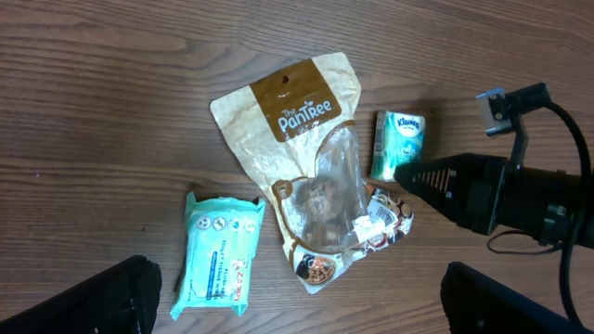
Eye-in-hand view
**Question:** If we cropped this photo down to only its left half, would the packet @ x=399, y=126 still be in it?
**Answer:** no

**Question:** With the origin at the teal wipes pack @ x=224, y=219 and x increasing to the right in the image, is the packet @ x=399, y=126's x coordinate negative or positive?
**Answer:** positive

**Question:** Camera's-eye view: which sideways move, left or right, would carry the gripper clear of the teal wipes pack?
**Answer:** right

